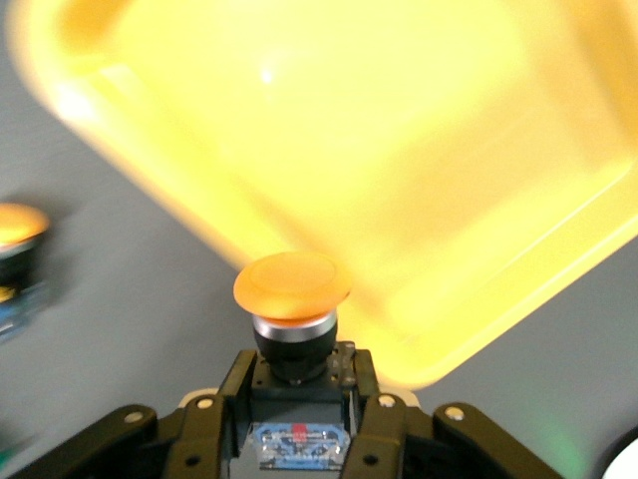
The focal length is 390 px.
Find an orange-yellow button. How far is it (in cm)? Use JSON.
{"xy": [295, 284], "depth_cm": 13.1}
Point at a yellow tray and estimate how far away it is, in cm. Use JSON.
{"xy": [442, 145], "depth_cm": 25.5}
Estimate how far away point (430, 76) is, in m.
0.237
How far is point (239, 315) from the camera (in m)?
0.291
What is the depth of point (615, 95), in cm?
25.7
